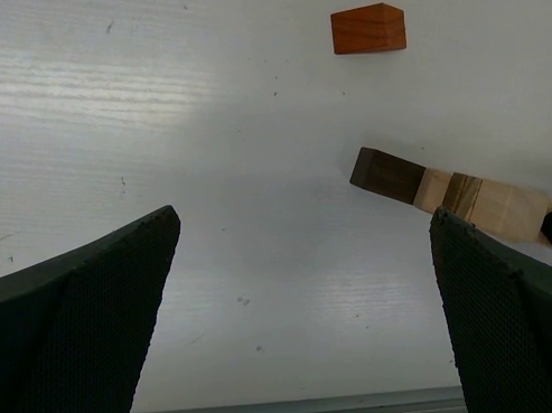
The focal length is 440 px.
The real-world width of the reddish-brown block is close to 3.1cm.
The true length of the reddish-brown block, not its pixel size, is 5.4cm.
